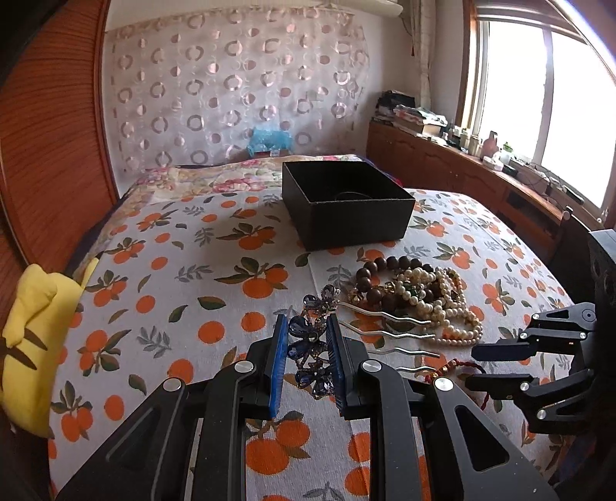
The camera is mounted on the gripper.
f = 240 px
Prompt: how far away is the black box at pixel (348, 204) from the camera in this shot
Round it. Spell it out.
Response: Twenty-two centimetres

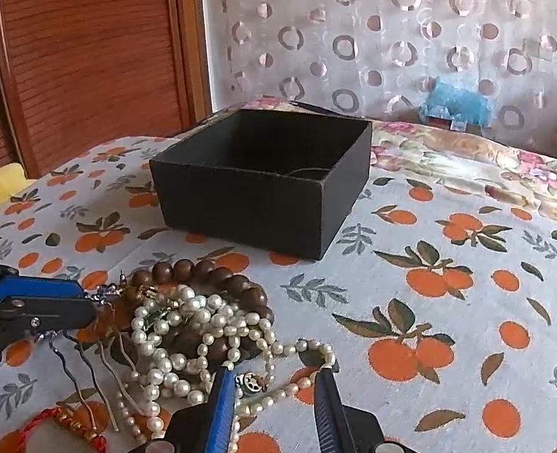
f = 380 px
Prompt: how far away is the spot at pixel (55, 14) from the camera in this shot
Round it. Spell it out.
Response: Seventy-seven centimetres

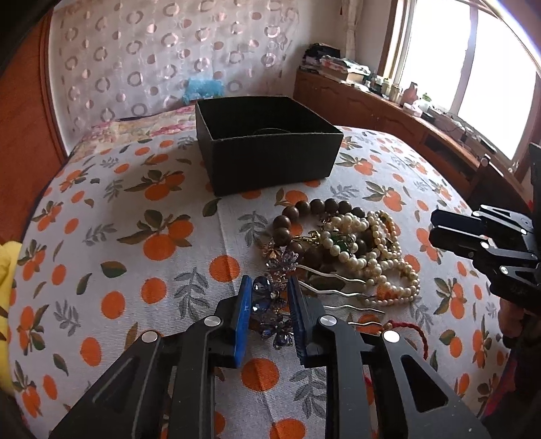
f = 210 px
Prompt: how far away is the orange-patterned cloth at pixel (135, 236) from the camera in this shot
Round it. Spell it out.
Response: Fourteen centimetres

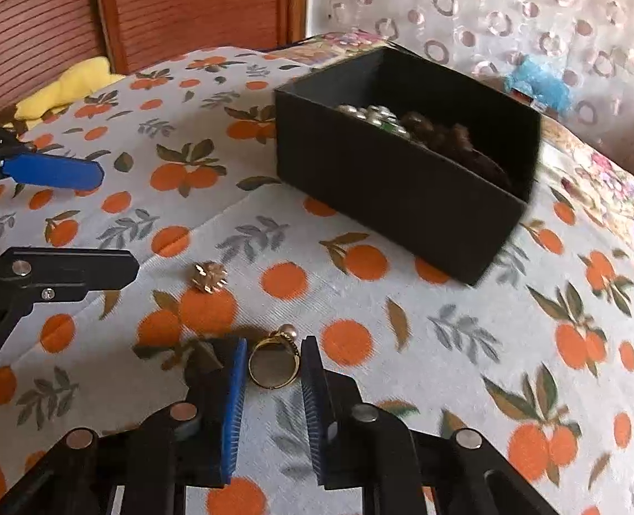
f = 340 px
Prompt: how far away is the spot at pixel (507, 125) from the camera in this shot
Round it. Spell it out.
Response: Nineteen centimetres

